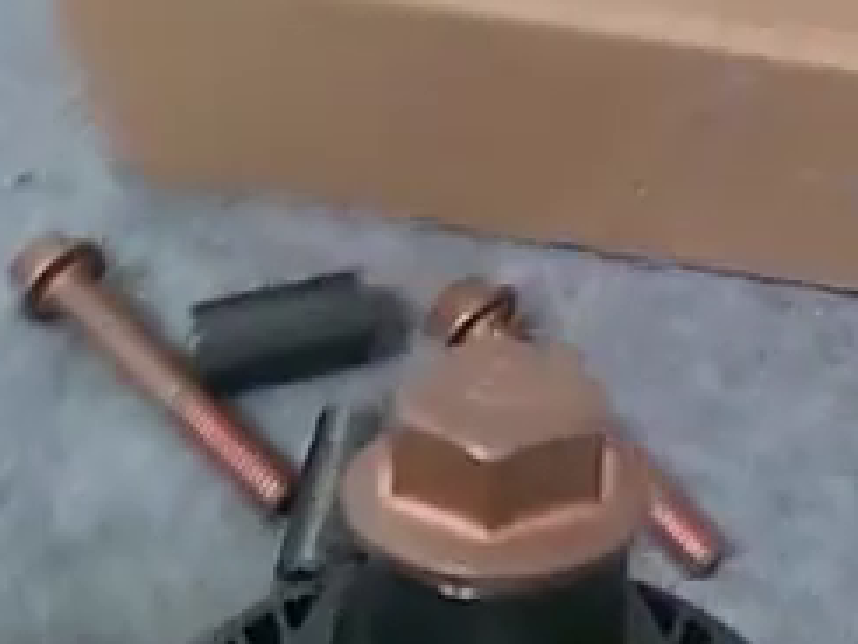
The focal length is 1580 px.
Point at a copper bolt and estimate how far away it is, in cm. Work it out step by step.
Pixel: (54, 274)
Edges: (25, 250), (295, 473)
Apparent size = sqrt((295 - 25)^2 + (473 - 250)^2) = 350 px
True size: about 7.1 cm
Distance from the camera = focal length * true size / apparent size = 1580 * 7.1 / 350 = 32.1 cm
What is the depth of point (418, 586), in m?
0.11
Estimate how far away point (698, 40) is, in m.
0.28
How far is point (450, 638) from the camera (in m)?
0.11
